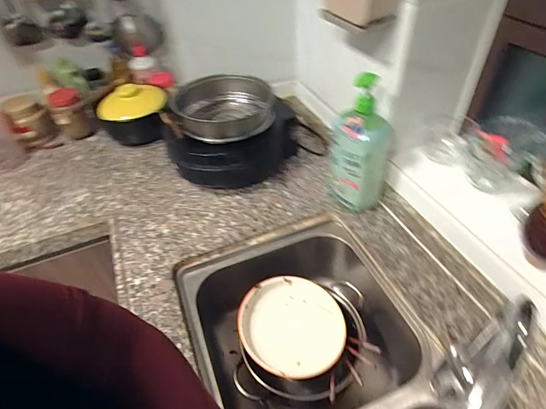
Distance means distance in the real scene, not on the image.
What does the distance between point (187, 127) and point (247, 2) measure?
36.1 cm

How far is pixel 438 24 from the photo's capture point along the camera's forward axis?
2.104ft

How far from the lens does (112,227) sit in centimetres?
82.1

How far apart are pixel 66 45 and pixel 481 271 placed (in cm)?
132.4

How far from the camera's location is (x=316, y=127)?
1.01 metres

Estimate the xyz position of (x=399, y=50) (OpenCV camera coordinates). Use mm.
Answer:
(240, -292, 677)

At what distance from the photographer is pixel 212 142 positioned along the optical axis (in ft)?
2.62

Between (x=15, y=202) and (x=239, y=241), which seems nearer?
(x=239, y=241)

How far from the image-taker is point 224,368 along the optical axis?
2.542 feet

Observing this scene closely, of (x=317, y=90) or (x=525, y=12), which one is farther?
(x=317, y=90)

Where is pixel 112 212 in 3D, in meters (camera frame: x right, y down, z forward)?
(-0.382, 0.018, 0.851)

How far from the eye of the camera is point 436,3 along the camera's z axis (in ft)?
2.00

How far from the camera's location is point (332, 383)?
616mm

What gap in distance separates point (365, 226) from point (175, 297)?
41.3cm

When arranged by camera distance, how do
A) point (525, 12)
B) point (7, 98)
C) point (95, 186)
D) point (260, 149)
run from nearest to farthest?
point (525, 12), point (260, 149), point (95, 186), point (7, 98)

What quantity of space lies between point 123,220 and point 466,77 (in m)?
0.80

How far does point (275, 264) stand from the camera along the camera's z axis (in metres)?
0.78

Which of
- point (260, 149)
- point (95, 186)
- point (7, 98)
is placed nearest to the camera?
point (260, 149)

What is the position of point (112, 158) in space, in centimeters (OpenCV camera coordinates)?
(-45.5, -13.1, 101.3)

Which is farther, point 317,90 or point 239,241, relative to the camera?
point 317,90

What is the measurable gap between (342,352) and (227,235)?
1.074ft

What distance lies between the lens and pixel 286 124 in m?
0.87

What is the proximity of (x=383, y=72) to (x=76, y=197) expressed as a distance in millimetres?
774
